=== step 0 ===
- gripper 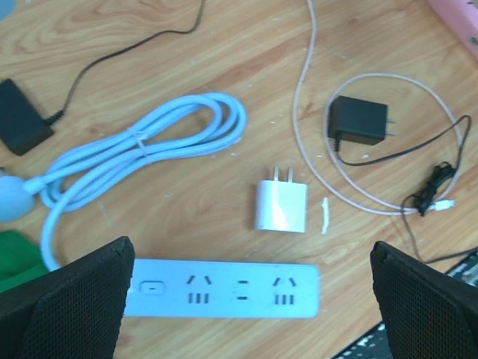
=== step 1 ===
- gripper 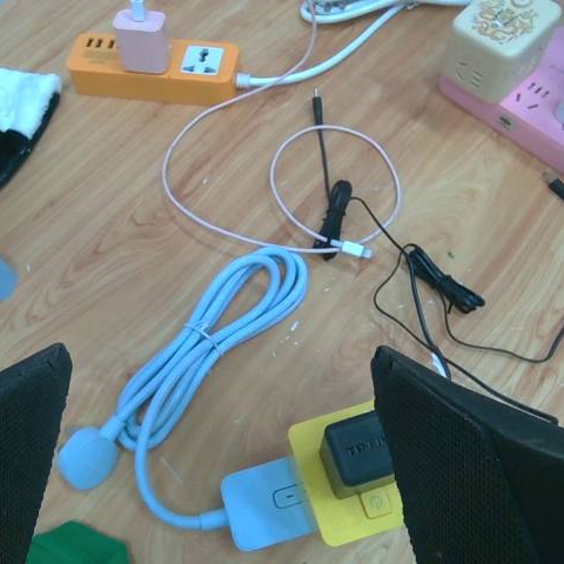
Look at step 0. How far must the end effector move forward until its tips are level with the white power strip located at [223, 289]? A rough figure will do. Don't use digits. seven centimetres
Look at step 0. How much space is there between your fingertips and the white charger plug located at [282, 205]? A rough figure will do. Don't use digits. nineteen centimetres
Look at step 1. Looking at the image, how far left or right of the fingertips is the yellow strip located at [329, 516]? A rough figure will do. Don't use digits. right five centimetres
